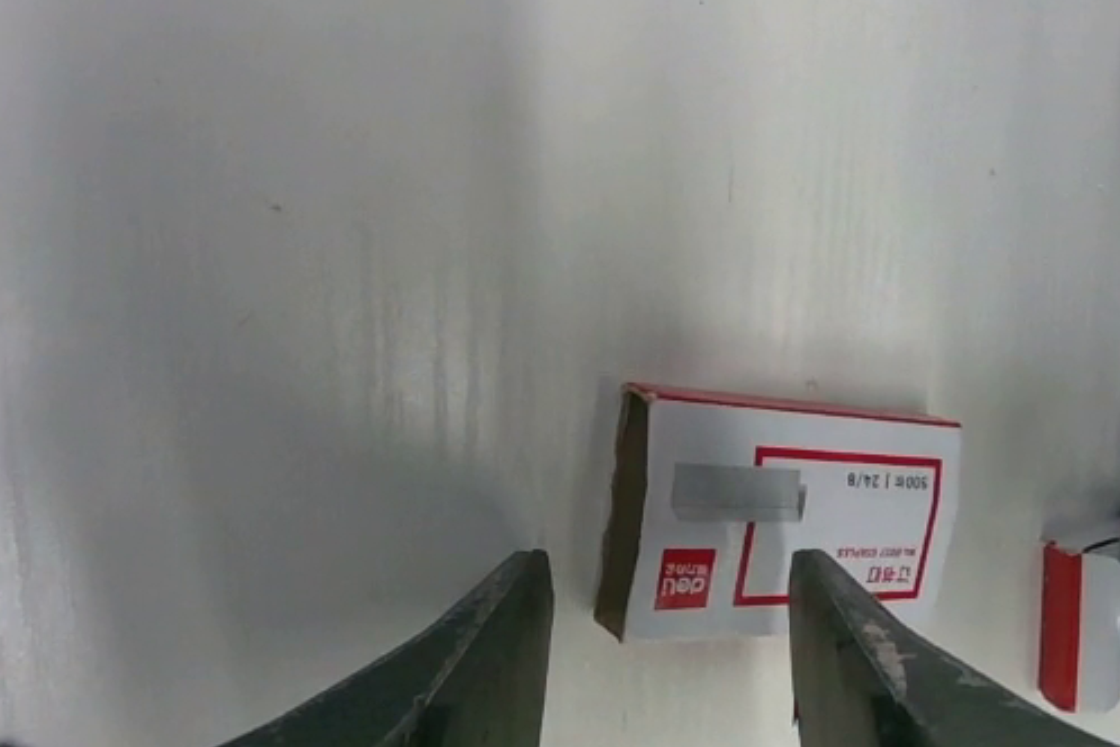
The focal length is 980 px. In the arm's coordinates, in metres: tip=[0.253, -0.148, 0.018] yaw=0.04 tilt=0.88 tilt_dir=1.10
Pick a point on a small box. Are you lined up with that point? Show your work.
Small box: pixel (759, 478)
Where the gripper would land if lowered straight down: (649, 562)
Gap right in the picture ≈ 0.021 m
Gap up in the picture ≈ 0.012 m
Picture right, in the arm's axes = (cos(yaw), sin(yaw)) = (cos(0.04), sin(0.04)) = (0.999, 0.040)
Picture up, in the arm's axes = (-sin(yaw), cos(yaw)) = (-0.040, 0.999)
Move = gap right × picture right + gap up × picture up = 0.021 × (0.999, 0.040) + 0.012 × (-0.040, 0.999) = (0.020, 0.013) m
Goal = tip + move = (0.253, -0.148) + (0.020, 0.013) = (0.273, -0.135) m
Distance to move = √(0.020² + 0.013²) = 0.024 m
Lined up (within 0.02 m)? 0.024 ≥ 0.02, so no
